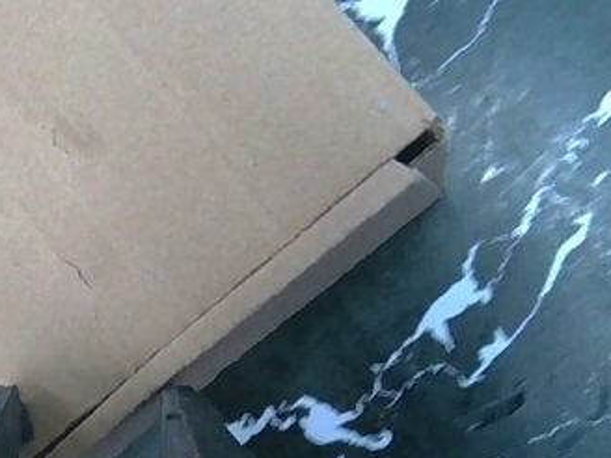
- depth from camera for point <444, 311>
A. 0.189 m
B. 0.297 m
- A
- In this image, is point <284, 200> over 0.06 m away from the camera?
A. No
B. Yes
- B
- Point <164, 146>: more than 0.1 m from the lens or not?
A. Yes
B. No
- A
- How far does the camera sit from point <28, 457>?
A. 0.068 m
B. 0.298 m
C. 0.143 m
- C
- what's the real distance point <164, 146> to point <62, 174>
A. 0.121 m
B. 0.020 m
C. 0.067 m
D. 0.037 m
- B
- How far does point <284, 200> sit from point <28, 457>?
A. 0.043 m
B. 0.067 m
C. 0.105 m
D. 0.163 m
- B
